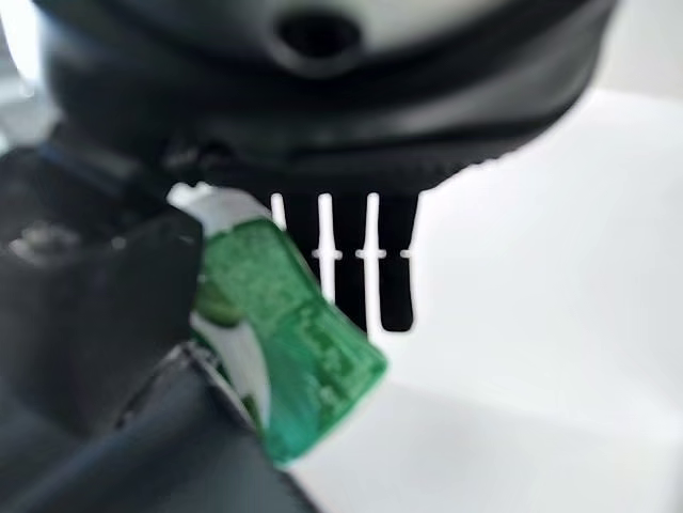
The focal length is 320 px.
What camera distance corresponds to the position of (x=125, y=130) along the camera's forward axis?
2.04 inches

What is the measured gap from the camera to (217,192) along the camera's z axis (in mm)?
91

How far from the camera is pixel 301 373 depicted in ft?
0.266

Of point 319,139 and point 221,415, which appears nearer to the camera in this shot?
point 319,139

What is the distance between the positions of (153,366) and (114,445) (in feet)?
0.119

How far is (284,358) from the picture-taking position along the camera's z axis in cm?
8.1

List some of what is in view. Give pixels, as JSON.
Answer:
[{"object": "canister", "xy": [304, 348]}]

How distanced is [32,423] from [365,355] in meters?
0.088

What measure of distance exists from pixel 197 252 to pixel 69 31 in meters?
0.037

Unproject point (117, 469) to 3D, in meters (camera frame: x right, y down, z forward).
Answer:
(-0.055, 0.050, 0.080)

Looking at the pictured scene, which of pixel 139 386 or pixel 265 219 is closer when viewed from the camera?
pixel 139 386

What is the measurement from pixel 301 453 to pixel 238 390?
0.91 inches

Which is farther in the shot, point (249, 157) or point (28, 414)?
point (28, 414)

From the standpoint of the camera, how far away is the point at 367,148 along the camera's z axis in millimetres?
54

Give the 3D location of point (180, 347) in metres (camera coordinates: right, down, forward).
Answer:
(-0.033, 0.017, 0.067)

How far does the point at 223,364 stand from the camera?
7.9cm

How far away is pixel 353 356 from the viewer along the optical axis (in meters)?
0.084

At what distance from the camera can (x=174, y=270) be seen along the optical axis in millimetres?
60
